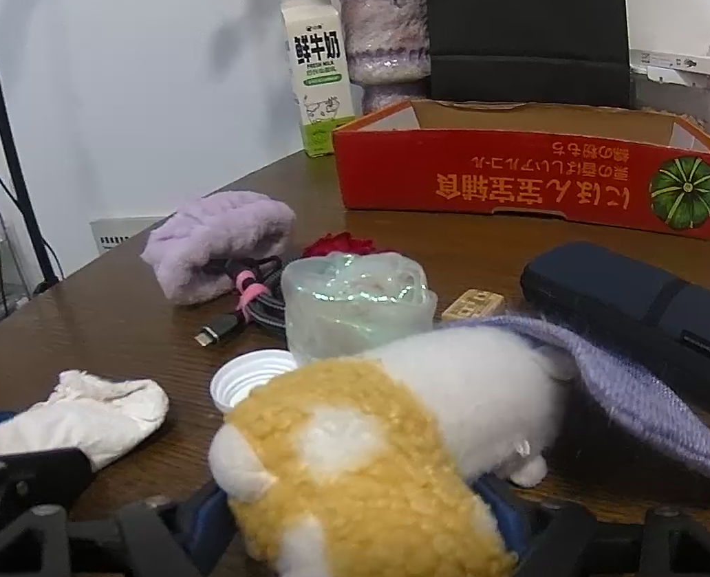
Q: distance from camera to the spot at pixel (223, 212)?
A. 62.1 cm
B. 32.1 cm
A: B
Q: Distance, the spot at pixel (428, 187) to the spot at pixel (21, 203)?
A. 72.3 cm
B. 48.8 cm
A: A
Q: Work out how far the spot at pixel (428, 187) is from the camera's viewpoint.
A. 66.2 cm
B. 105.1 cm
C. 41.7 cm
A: C
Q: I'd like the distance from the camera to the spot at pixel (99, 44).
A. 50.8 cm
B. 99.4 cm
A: B
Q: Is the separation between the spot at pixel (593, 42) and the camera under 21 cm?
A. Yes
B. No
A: B
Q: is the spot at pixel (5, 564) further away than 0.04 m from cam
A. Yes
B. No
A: A
